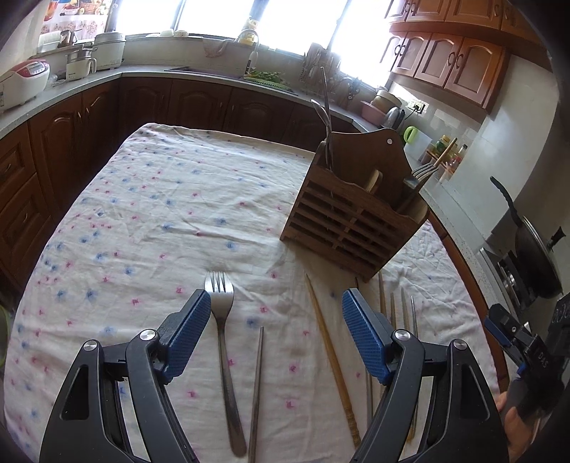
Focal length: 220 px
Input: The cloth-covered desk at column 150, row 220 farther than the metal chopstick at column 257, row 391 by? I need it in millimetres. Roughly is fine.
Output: 90
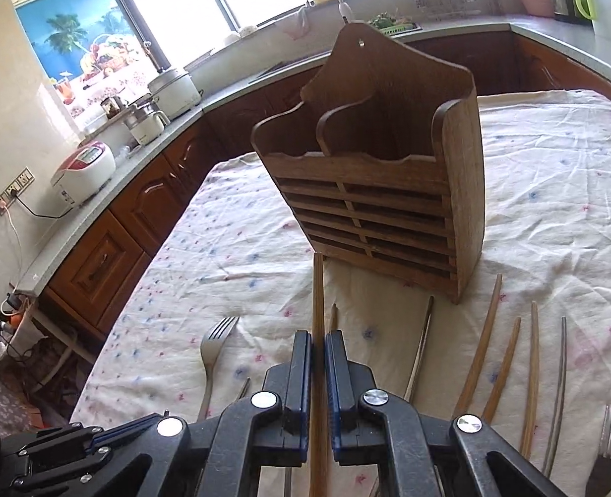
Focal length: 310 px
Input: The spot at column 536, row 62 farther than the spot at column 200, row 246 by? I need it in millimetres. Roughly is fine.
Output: 201
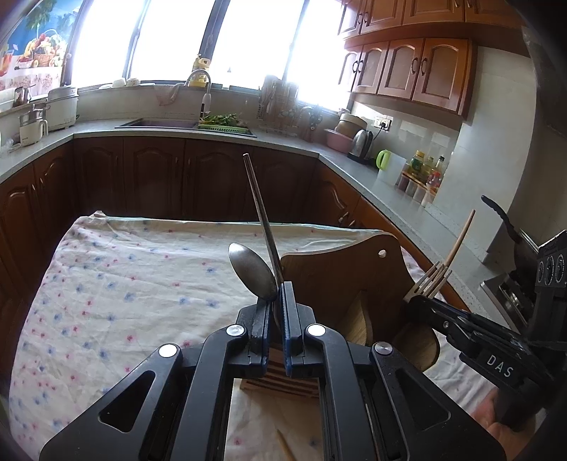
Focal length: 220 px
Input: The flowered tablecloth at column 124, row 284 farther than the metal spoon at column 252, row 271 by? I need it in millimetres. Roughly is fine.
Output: 150
